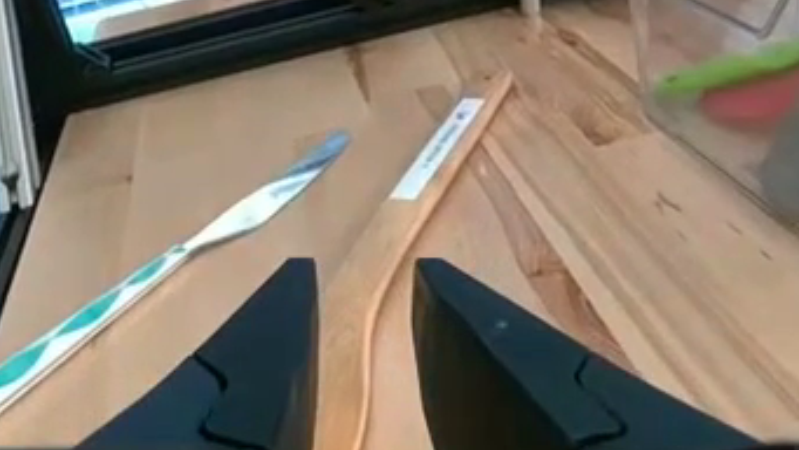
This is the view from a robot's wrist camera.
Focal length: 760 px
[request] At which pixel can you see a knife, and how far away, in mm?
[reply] (141, 284), 315 millimetres
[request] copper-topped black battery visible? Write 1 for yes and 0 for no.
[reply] 0
